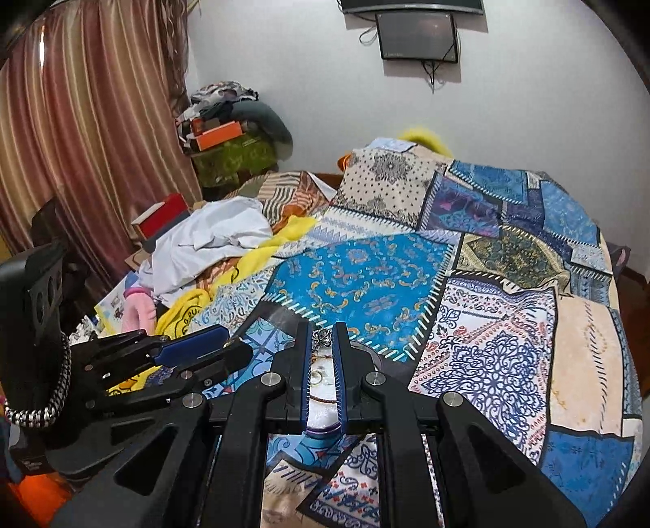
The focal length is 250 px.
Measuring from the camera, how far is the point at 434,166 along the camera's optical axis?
568 millimetres

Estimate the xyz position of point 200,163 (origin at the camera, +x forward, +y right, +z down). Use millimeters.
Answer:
(1477, -796, -721)

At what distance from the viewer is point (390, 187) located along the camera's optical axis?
1.796 feet

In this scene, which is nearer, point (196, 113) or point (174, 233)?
point (174, 233)

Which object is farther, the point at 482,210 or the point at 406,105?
the point at 406,105

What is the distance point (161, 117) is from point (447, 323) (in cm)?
195.0

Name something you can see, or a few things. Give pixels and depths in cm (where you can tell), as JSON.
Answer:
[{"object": "small silver pendant", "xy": [322, 336]}, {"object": "cluttered stand", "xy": [227, 150], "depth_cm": 132.4}]

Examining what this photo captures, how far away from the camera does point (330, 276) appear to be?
0.339 metres

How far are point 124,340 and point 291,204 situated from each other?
2.901ft

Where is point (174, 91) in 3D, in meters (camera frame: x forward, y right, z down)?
(1.364, -1.118, -1.391)

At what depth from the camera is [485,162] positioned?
1062 millimetres

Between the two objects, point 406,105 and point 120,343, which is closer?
point 120,343

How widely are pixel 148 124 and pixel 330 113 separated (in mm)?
1248

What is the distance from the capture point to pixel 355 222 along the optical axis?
1.844 ft

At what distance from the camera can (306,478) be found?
0.470ft

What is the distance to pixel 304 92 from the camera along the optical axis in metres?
1.300

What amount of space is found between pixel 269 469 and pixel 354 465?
82 mm

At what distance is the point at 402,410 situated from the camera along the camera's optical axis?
6.2 centimetres
